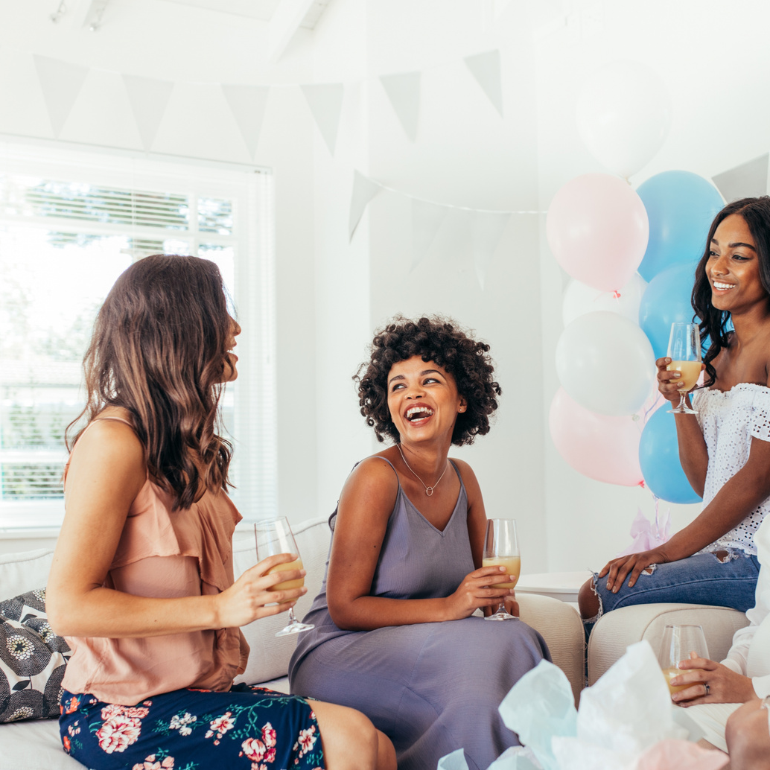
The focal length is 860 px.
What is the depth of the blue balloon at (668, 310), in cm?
285.7
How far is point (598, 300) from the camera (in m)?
3.242
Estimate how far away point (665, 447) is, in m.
2.752
